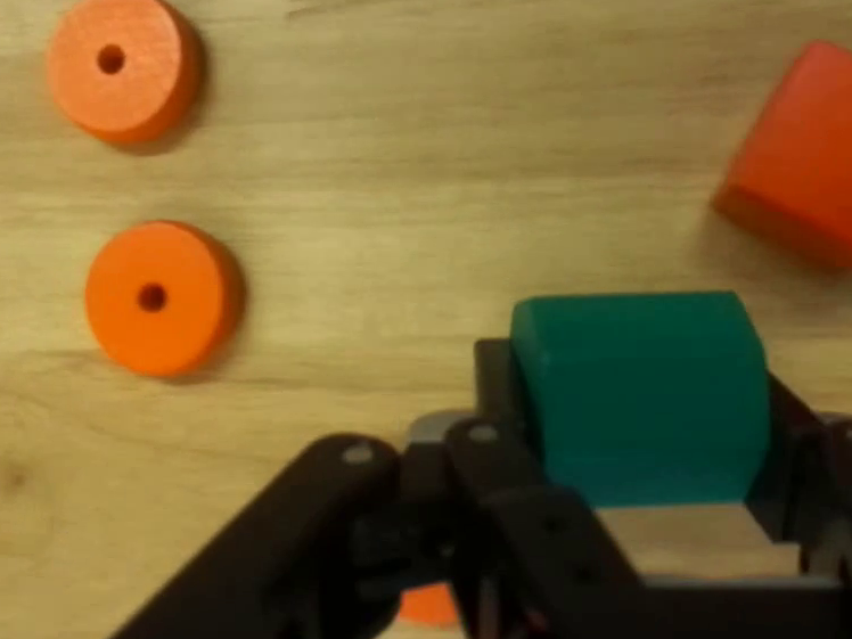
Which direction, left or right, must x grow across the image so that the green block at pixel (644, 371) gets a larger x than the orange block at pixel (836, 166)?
Left.
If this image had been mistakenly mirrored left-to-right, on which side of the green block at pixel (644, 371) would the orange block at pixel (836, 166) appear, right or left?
Left.
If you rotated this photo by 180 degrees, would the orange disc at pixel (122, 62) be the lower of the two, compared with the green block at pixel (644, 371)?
Yes.
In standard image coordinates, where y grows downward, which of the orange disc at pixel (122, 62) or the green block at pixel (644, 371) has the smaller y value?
The orange disc.
